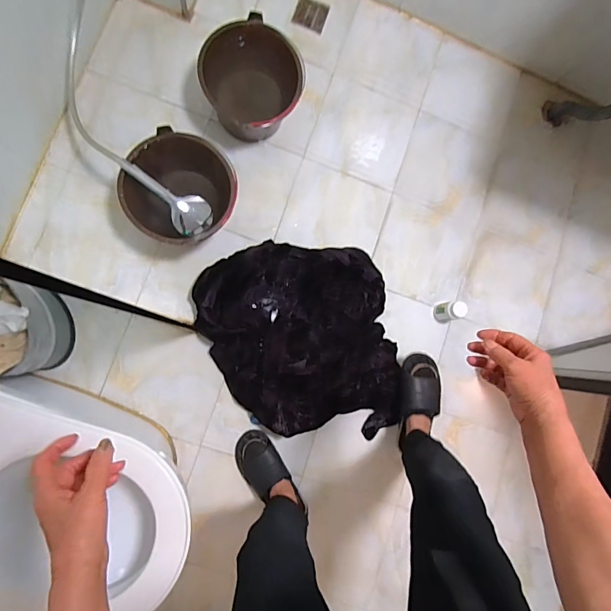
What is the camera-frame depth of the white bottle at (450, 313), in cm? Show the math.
Opposite edges: (432, 315), (467, 307)
True size across the view ~ 10.7 cm
Apparent size = sqrt((467 - 432)**2 + (315 - 307)**2) = 36 px
Focal length ~ 410 px
Depth = focal length * true size / apparent size = 410 * 10.7 / 36 = 121.9 cm
